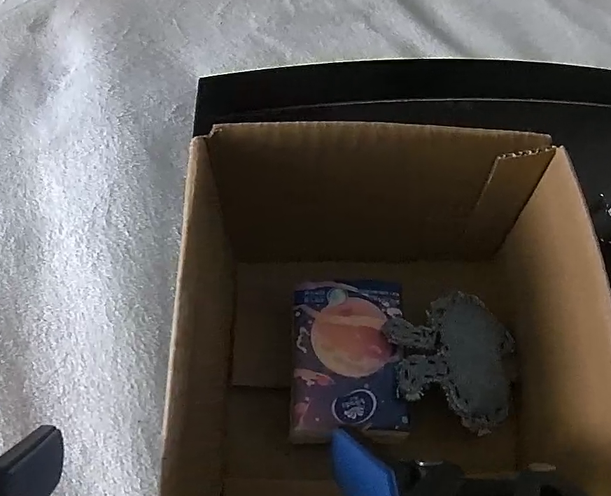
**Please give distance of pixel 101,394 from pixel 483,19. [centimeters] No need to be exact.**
approximately 39 centimeters

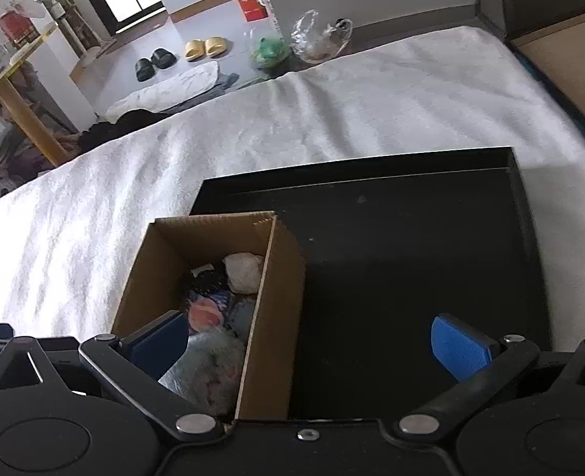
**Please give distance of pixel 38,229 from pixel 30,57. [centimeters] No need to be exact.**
approximately 115 centimeters

